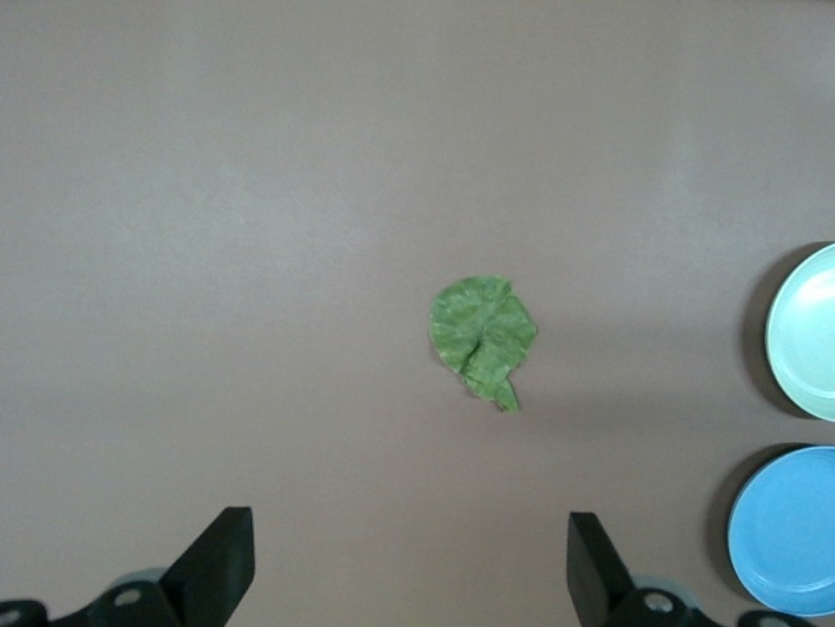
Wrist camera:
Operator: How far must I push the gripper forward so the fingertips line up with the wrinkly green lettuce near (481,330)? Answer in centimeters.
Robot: approximately 40.9 cm
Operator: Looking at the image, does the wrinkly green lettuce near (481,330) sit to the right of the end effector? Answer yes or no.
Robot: yes
